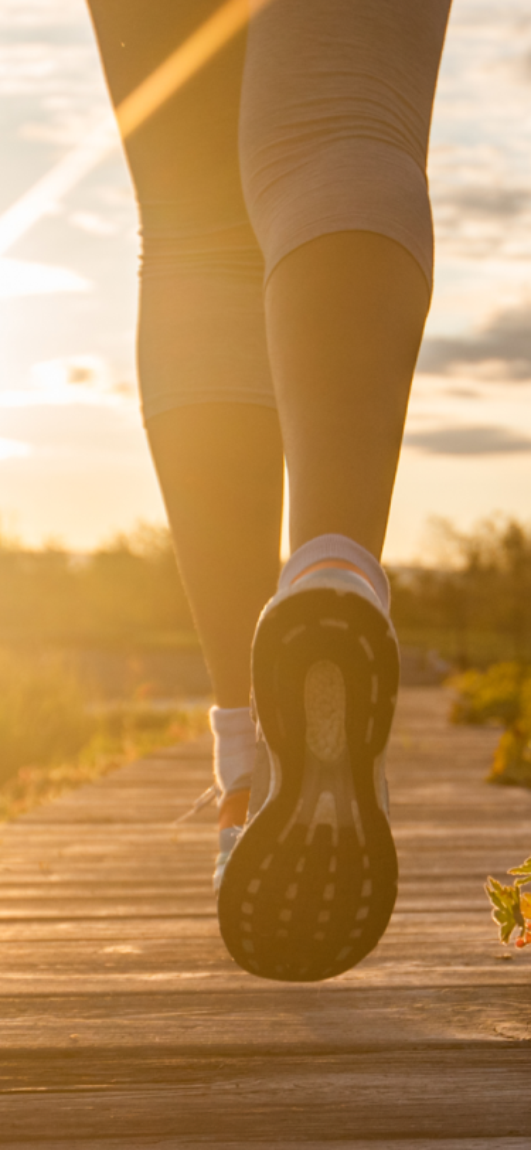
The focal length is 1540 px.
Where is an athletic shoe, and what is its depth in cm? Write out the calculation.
Location: (317, 785)
Endpoints: (300, 980), (337, 570)
Apparent size = √((337 - 300)² + (980 - 570)²) = 412 px
True size ≈ 26.0 cm
Depth = focal length · true size / apparent size = 1540 · 26.0 / 412 = 97.2 cm
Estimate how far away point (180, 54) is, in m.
1.321
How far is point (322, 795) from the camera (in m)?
0.973
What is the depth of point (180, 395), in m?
1.377
